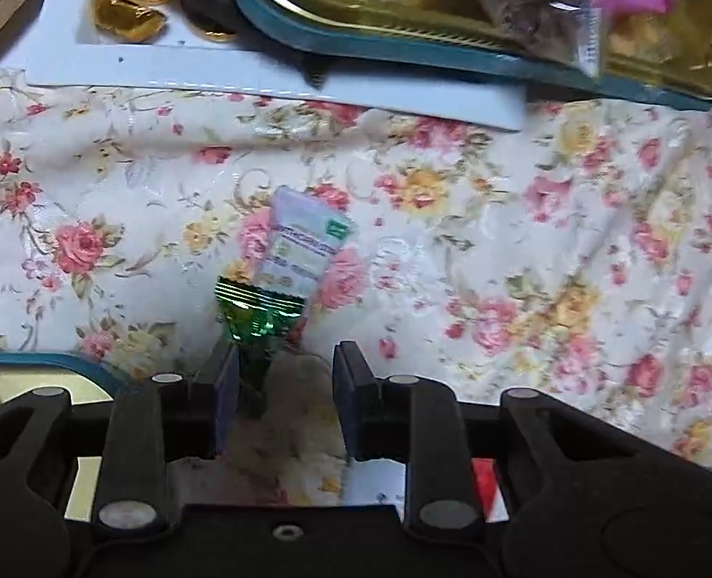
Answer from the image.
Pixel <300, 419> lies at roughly 22.2 centimetres from the camera.
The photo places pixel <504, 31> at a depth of 20.0 centimetres.
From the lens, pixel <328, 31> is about 18.1 centimetres away.
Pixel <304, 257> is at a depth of 21.5 centimetres.
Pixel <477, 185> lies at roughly 24.7 centimetres from the camera.
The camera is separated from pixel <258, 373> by 21.7 centimetres.
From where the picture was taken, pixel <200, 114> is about 19.9 centimetres away.
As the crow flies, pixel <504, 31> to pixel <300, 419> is 18.1 centimetres.
